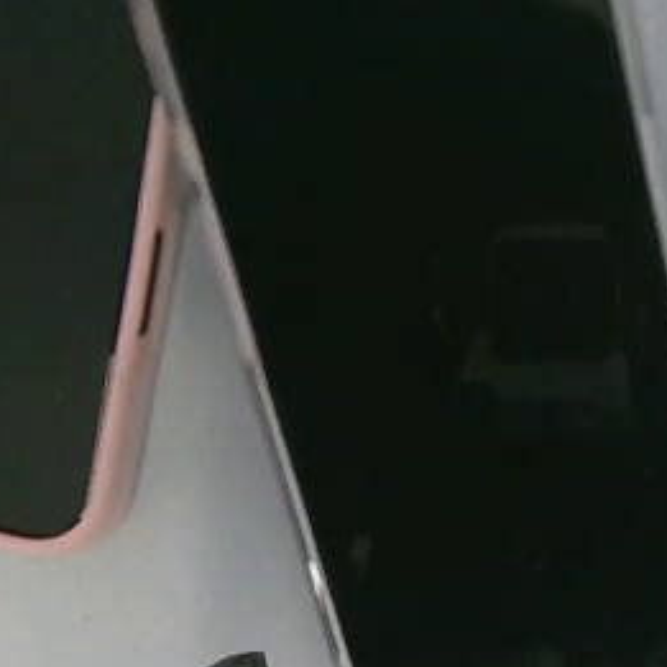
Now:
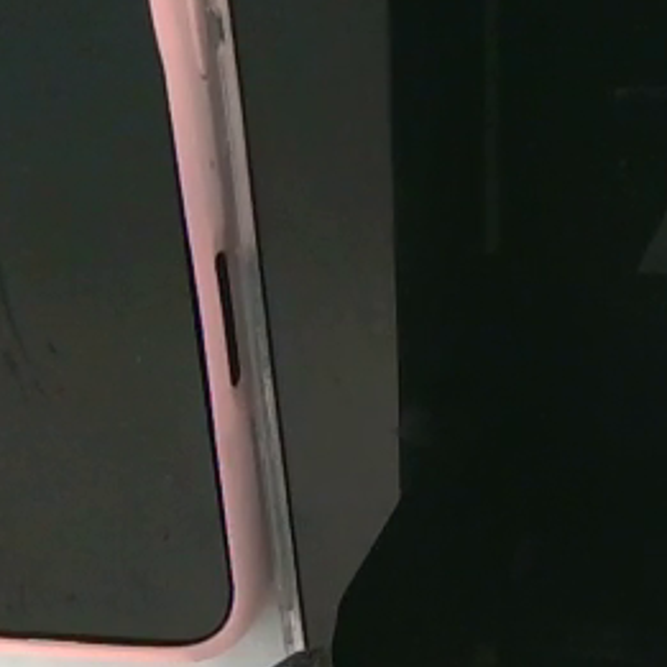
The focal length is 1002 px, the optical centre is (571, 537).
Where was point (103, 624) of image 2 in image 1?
out of view
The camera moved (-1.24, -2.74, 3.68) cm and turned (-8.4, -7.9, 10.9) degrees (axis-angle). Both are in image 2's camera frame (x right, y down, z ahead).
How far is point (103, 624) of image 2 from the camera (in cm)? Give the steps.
In image 1: out of view, so can't triangulate
Estimated depth ~ 15.7 cm
